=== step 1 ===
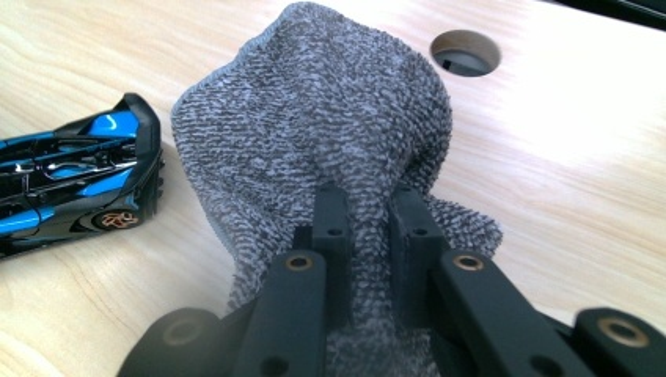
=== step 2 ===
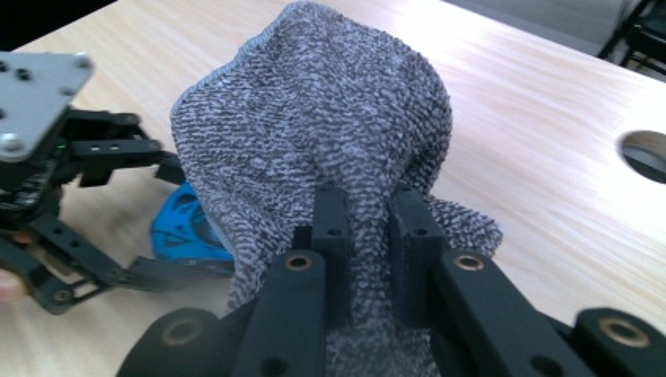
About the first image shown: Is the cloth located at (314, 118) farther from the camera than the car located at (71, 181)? No.
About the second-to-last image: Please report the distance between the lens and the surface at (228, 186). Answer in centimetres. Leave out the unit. 10.6
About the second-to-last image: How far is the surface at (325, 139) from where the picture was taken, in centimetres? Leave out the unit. 9.8
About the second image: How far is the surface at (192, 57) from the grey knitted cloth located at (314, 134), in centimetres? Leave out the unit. 29.9
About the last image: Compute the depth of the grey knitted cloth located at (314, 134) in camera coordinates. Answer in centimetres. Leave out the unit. 10.1
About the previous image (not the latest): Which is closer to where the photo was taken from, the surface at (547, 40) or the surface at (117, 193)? surface at (117, 193)
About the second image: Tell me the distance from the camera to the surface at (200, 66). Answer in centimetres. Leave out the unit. 33.2
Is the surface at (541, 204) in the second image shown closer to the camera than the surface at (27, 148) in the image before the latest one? No.
